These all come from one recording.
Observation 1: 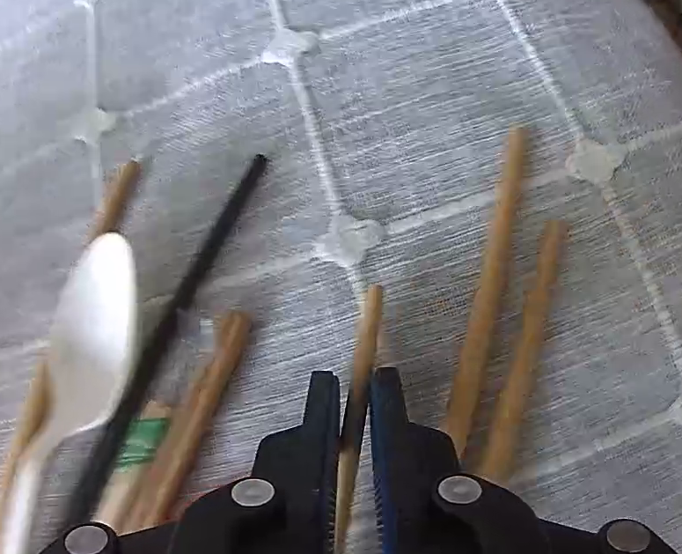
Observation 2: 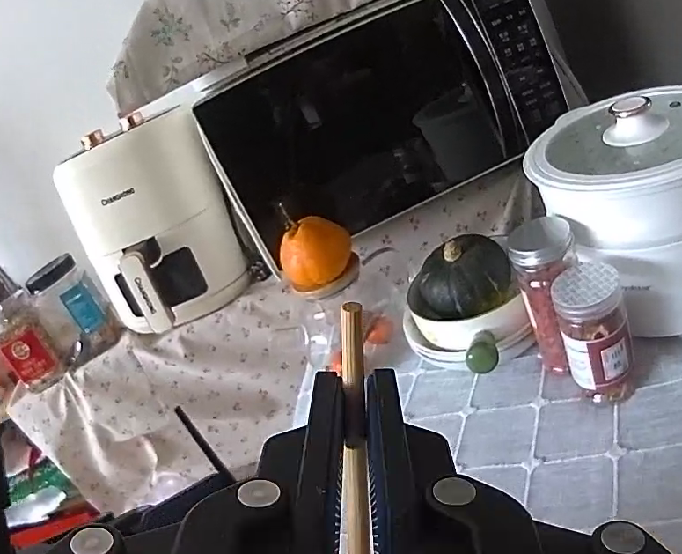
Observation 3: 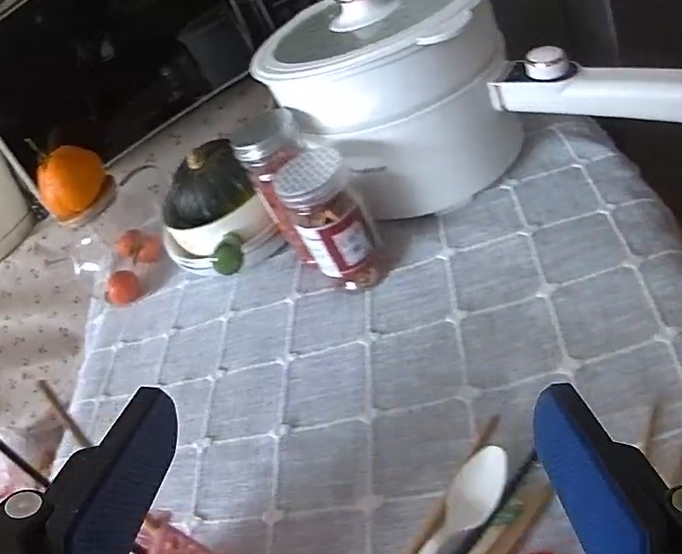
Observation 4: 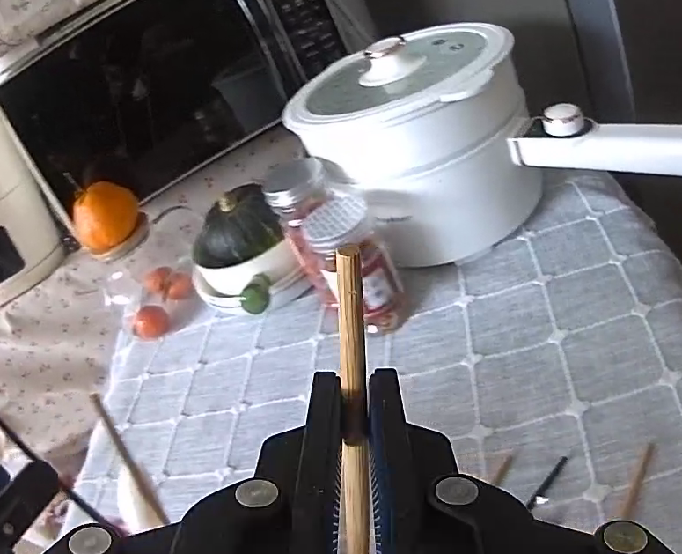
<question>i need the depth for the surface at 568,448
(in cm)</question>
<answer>Approx. 32.4 cm.</answer>
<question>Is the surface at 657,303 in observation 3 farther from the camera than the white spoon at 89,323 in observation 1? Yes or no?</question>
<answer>Yes.</answer>
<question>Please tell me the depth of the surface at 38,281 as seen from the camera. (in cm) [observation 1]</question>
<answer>Approx. 15.3 cm.</answer>
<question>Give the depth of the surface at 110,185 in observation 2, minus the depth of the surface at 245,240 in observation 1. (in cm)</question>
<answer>53.0 cm.</answer>
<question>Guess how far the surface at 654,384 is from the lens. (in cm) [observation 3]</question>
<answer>Approx. 29.4 cm.</answer>
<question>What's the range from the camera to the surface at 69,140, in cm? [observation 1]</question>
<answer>Approx. 16.5 cm.</answer>
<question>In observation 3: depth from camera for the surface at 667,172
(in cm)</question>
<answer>Approx. 62.8 cm.</answer>
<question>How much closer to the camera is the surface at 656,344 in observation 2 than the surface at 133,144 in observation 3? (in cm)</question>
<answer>19.6 cm.</answer>
